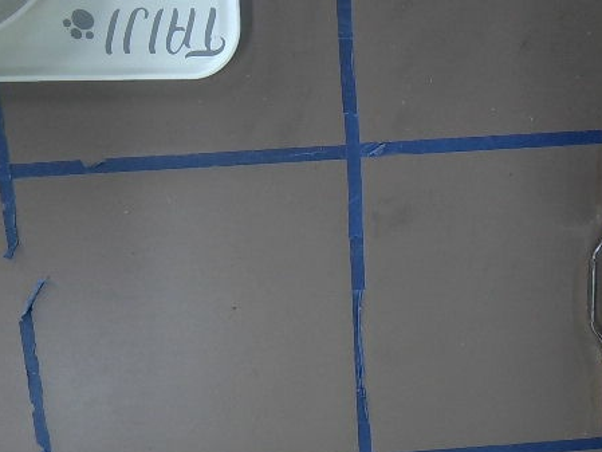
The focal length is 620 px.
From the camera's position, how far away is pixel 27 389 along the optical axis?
46.5 centimetres

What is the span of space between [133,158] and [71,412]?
7.65 inches

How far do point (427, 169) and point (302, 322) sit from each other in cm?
14.4

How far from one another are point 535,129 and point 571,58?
5.4 centimetres

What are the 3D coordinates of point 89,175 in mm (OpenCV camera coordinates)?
(-146, -35, 445)

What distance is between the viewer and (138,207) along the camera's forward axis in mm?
448

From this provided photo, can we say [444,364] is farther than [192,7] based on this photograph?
Yes

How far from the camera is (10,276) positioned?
452mm

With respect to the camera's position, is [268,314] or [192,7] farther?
[268,314]

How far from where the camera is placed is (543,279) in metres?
0.451

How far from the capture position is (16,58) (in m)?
0.435

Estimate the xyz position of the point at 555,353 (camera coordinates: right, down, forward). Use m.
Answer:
(0.193, 0.096, 0.458)

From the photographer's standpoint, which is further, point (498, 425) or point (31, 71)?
point (498, 425)

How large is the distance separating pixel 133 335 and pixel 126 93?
0.564 ft

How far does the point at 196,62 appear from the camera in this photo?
0.434 m

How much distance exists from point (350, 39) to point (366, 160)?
3.25 inches

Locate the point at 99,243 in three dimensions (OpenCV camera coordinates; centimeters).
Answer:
(-14.1, 1.3, 45.0)

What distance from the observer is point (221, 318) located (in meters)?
0.459

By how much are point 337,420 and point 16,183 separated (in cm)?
28.6

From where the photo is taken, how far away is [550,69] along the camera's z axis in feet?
1.418

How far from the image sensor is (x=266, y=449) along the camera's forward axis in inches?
18.61
